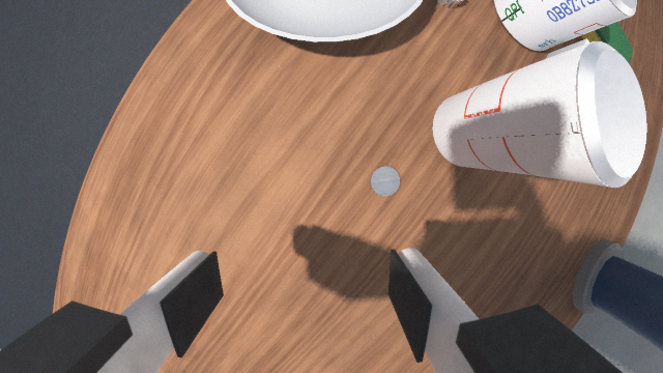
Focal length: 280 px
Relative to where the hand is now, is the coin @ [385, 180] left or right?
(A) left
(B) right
(B) right
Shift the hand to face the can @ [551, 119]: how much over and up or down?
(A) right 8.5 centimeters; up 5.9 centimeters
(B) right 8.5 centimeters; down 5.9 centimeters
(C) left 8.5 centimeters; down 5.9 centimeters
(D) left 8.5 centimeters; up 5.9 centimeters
(A) right 8.5 centimeters; up 5.9 centimeters
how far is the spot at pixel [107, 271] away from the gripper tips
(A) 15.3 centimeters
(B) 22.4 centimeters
(B) 22.4 centimeters
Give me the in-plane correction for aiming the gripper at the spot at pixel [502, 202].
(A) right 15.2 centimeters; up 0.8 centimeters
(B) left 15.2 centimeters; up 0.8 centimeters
(A) right 15.2 centimeters; up 0.8 centimeters
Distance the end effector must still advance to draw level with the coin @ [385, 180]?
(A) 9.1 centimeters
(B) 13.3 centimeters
(A) 9.1 centimeters
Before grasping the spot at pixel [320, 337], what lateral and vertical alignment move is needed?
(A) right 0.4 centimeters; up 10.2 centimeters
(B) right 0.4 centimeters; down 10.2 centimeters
(B) right 0.4 centimeters; down 10.2 centimeters
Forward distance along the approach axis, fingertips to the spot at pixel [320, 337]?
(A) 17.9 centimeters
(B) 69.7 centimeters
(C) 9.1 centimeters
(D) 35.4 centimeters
(C) 9.1 centimeters
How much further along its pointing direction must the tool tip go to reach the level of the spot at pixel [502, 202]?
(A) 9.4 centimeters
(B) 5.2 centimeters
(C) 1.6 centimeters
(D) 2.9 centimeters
(A) 9.4 centimeters
